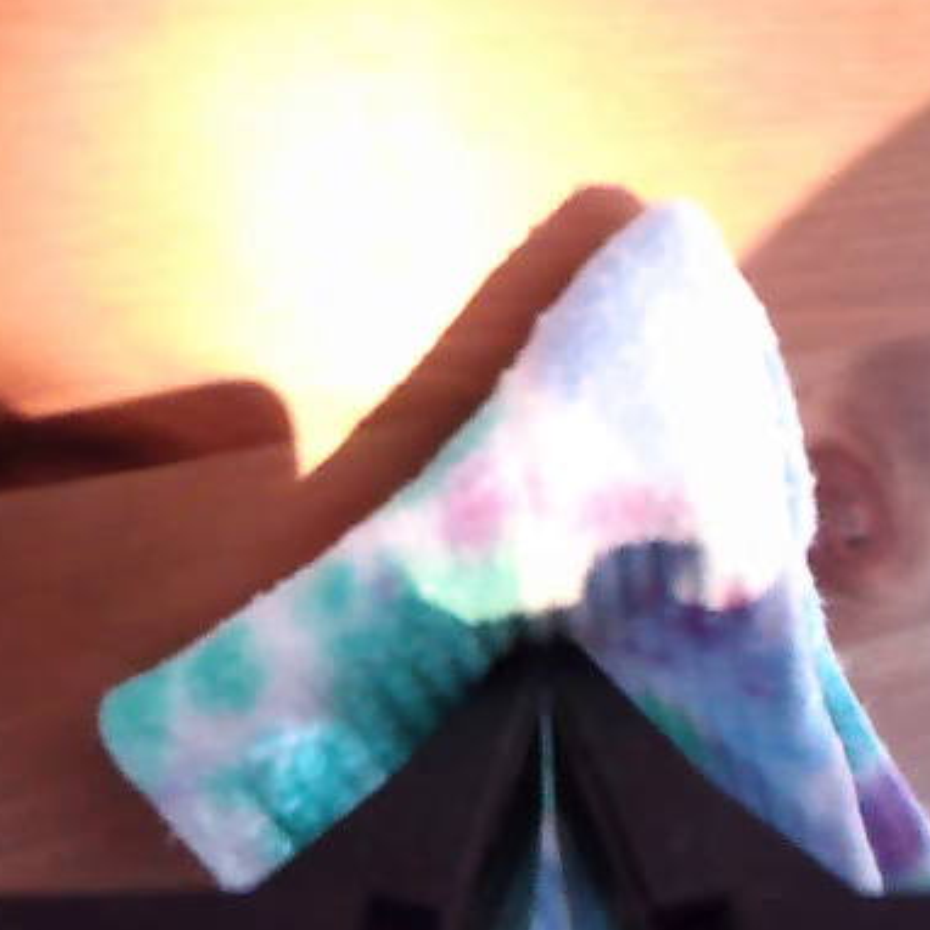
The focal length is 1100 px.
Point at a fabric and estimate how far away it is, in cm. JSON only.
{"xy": [622, 502], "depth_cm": 12.1}
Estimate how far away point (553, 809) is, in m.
0.121
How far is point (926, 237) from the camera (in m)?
0.152
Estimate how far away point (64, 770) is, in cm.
12.0
